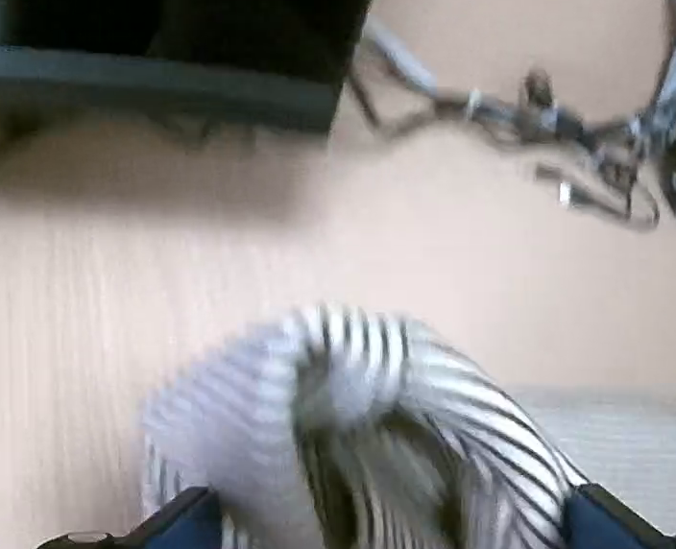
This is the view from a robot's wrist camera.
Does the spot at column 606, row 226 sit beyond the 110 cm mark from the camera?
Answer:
no
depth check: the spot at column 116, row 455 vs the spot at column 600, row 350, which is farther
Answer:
spot at column 600, row 350
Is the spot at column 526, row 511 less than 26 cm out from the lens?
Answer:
yes
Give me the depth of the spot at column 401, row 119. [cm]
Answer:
46.8
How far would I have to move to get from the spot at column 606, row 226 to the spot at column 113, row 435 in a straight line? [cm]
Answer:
36.4
